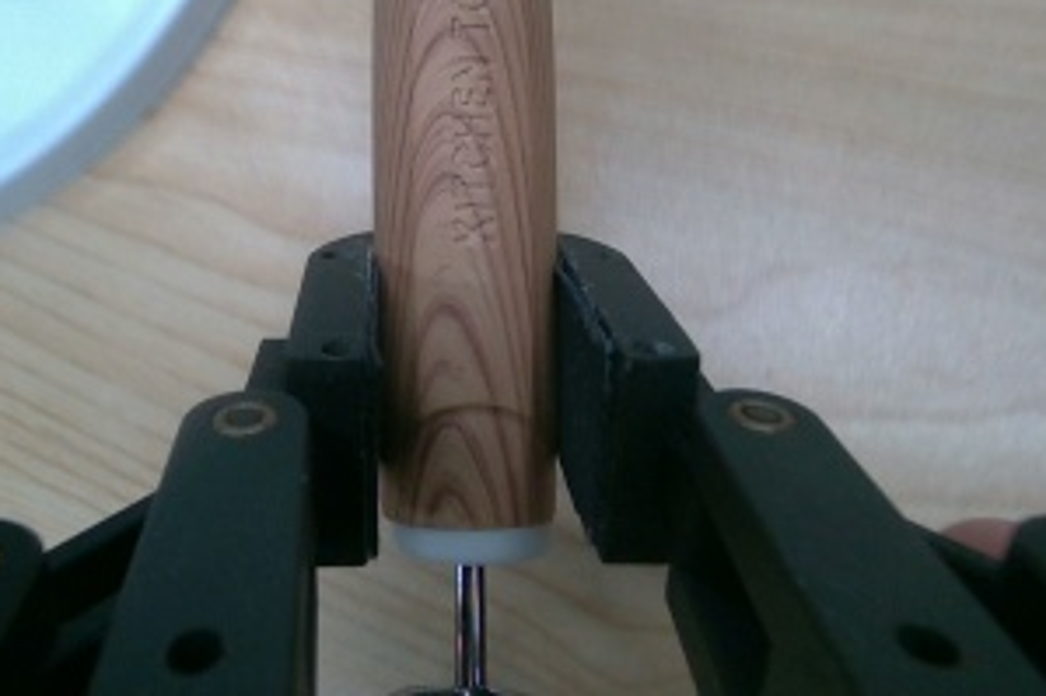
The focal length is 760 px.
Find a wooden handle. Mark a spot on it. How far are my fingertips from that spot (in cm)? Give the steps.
Where the fingertips would meet: pixel (477, 320), depth ≈ 11.2 cm
Wooden handle: pixel (463, 36), depth ≈ 9.3 cm
Ahead = object depth - fingertip depth = 9.3 - 11.2 = -1.9 cm
Right of the fingertips ≈ -0.3 cm
Down from the fingertips ≈ -3.6 cm
Distance = √(ahead² + right² + down²) = √((-1.9)² + (-0.3)² + (-3.6)²) = 4.1 cm
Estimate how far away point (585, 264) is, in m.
0.09
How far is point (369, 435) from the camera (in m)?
0.08
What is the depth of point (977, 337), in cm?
12.1
